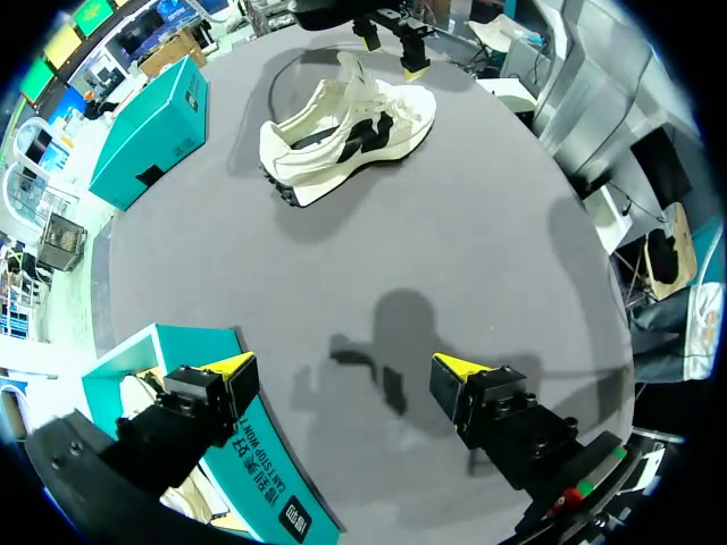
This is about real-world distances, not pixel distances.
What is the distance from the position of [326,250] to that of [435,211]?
15.3 centimetres

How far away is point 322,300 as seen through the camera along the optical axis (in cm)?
29.1

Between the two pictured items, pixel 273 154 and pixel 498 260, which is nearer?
pixel 273 154

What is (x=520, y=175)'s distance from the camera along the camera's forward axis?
11.96 inches

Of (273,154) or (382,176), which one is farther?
(382,176)

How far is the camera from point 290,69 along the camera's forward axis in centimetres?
42.4

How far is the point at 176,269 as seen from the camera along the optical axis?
1.060 ft

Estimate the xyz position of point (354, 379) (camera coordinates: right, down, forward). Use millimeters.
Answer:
(-1, 128, 265)

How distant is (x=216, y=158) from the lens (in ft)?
1.210

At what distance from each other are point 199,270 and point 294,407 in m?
0.245

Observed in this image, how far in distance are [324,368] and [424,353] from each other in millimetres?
120

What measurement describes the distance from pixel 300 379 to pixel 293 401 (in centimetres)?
3.2

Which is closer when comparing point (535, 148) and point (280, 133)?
point (280, 133)

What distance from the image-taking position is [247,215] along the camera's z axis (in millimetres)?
329

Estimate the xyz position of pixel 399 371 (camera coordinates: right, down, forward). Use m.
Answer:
(0.051, 0.118, 0.263)

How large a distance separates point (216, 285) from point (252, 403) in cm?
17.4

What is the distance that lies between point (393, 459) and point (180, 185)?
0.592m

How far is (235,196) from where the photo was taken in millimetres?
340

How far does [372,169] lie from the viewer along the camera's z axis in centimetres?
32.6

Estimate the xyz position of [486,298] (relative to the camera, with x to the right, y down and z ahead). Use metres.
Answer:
(0.165, 0.033, 0.271)

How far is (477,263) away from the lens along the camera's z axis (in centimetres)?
28.2
